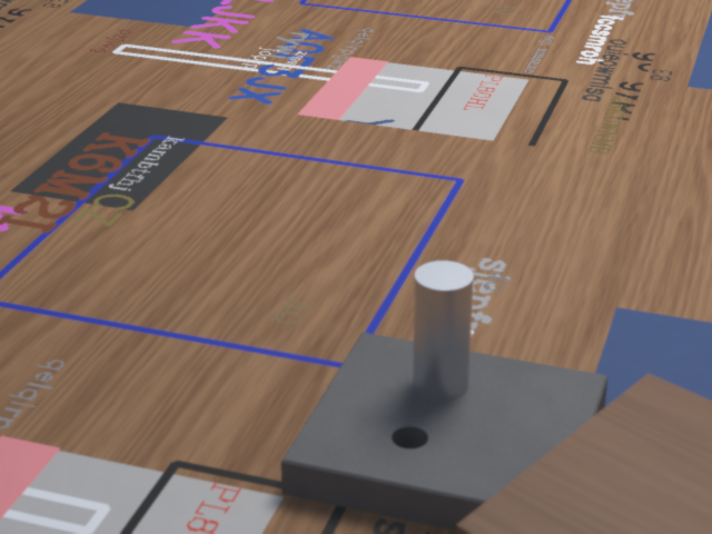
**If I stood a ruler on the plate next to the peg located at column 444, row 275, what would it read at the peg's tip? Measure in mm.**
29 mm

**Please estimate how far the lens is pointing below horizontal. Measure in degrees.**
30°

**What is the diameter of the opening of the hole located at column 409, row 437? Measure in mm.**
8 mm

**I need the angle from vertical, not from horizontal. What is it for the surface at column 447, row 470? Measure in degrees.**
90°

